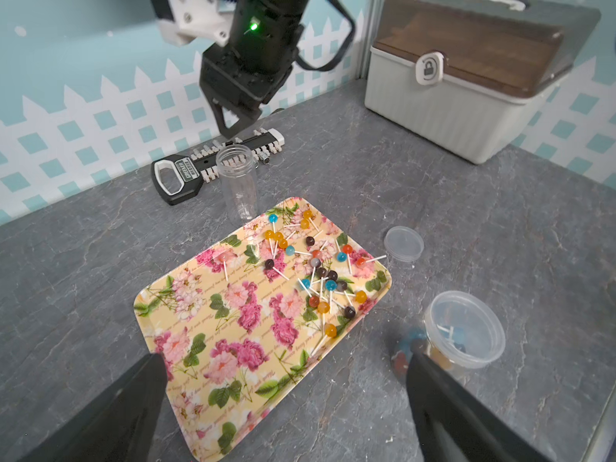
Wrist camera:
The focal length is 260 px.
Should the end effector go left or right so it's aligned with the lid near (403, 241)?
Right.
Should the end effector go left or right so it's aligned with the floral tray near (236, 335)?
Left.
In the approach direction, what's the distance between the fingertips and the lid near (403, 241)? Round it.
About 28cm.
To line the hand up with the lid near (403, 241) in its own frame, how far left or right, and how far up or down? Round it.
19cm to the right / 11cm down.
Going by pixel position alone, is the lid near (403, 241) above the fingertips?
Yes.
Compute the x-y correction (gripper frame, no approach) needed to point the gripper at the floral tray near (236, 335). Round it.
6cm to the left / 17cm down.
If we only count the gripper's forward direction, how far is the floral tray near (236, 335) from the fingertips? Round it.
About 17cm.
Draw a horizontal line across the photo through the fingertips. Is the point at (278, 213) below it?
No.
